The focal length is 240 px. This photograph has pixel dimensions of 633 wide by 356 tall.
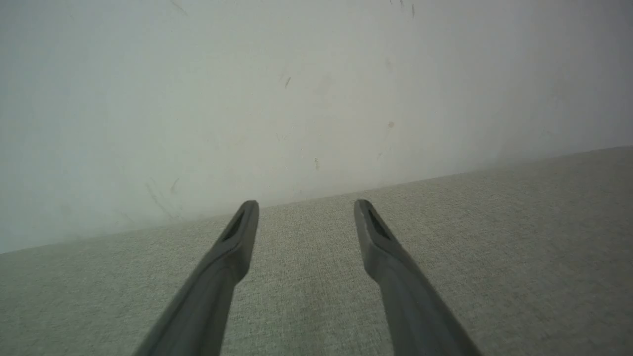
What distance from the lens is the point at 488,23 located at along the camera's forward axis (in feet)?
1.17

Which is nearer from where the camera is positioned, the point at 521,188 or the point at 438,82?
the point at 521,188

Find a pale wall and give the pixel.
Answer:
(296, 89)

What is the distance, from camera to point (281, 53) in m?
0.31

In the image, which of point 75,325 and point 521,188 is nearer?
point 75,325

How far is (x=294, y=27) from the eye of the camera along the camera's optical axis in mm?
301

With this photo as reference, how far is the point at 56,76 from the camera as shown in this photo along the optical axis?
26.6 cm

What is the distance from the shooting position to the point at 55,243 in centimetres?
35.1

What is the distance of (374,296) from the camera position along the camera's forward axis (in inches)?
6.08

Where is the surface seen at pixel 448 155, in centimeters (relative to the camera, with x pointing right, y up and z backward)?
(24.1, 2.9, -43.2)

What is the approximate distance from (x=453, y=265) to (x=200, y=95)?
32.7cm

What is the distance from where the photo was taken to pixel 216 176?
14.28 inches

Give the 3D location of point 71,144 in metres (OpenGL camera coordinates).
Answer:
(-0.314, 0.035, -0.301)

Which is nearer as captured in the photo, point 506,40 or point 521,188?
point 521,188

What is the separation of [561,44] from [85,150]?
2.505 ft

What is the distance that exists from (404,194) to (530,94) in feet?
1.18

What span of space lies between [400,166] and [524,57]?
275mm

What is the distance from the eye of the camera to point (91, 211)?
344 mm
